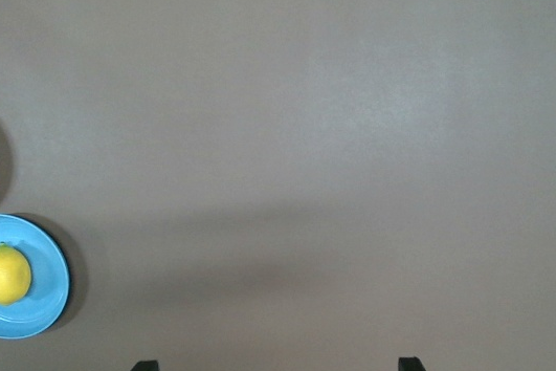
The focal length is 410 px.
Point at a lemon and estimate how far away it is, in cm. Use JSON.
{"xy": [3, 269], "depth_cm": 57.5}
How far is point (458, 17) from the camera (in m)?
0.557
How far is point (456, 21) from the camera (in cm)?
55.8
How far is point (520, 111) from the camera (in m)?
0.573
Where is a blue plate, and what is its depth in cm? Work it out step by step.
Position in the image: (28, 317)
Edge pixels: (19, 218), (19, 337)
Size in the image = 337 − 218 = 119 px
Physical size ≈ 19.0 cm
Distance from the camera = focal length × physical size / size in the image = 410 × 19.0 / 119 = 65.5 cm
